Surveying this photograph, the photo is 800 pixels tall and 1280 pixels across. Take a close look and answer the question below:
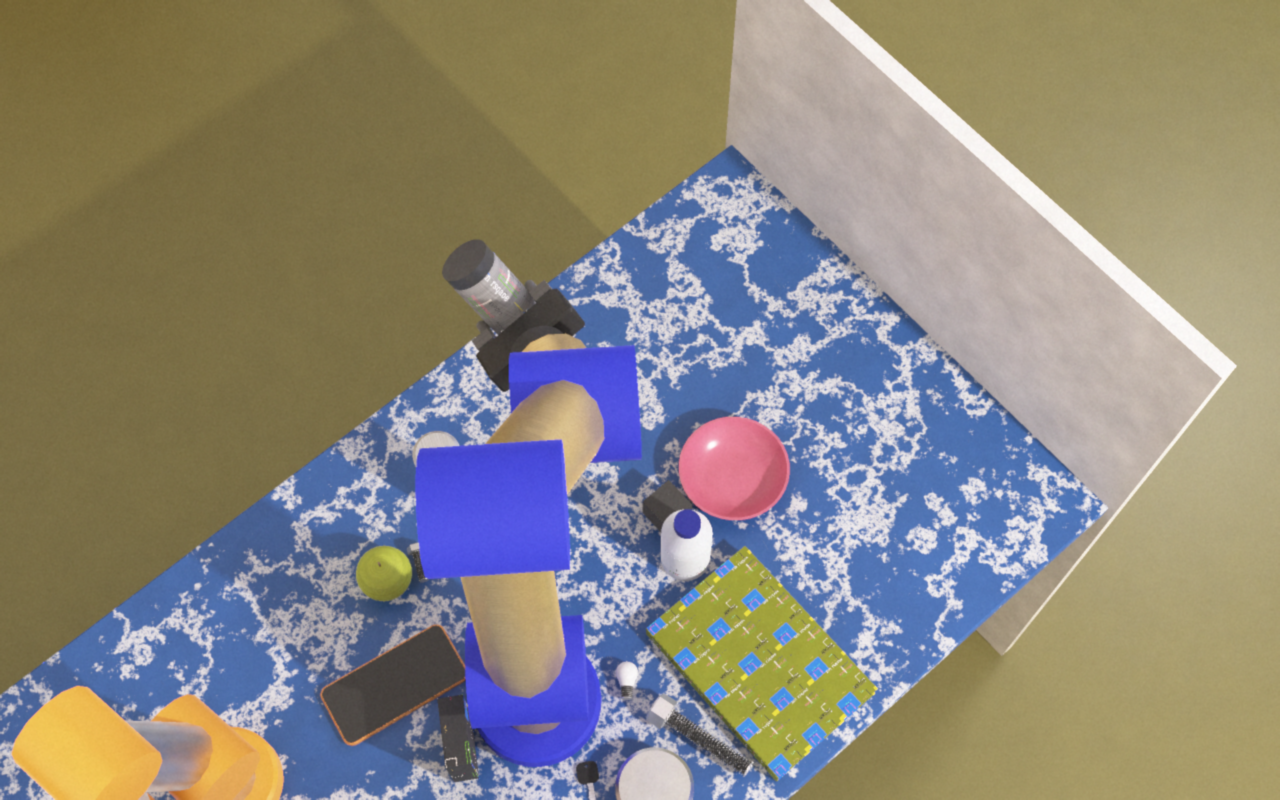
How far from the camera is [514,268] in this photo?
276.3 cm

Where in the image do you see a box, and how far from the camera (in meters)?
[457,738], 1.693 meters

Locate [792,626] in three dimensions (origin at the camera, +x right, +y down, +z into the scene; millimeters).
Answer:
(171, 255, 1803)

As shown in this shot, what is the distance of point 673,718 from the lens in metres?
1.763

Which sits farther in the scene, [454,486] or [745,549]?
[745,549]

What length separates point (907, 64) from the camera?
9.598 feet

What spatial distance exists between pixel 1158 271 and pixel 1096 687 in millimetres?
746

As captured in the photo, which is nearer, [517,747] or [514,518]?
[514,518]

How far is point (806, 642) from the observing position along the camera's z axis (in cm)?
179.6

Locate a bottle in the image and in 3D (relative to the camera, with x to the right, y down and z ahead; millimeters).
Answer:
[686, 544], at (51, 159, 1760)

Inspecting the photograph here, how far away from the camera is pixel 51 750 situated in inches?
53.87

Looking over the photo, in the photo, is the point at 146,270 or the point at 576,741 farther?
the point at 146,270

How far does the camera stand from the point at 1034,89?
2902 mm

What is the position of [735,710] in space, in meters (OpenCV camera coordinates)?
(0.105, 0.342, 1.766)

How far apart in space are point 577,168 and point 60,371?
94.7 cm

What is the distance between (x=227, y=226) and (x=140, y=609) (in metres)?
1.112

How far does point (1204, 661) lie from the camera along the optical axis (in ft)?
8.142

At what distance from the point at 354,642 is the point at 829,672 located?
53.7cm

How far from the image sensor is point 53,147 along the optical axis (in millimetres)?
2867
